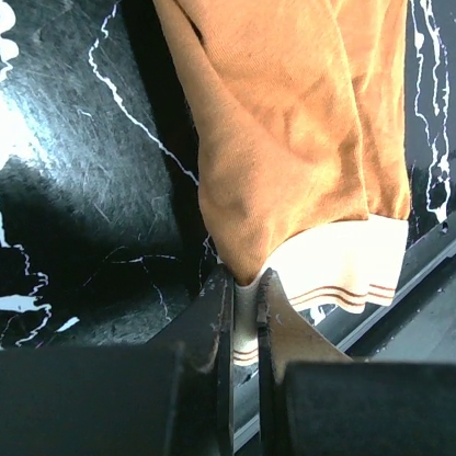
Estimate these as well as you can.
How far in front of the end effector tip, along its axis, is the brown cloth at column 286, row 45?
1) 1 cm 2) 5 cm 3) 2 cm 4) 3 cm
4
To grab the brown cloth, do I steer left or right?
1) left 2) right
2
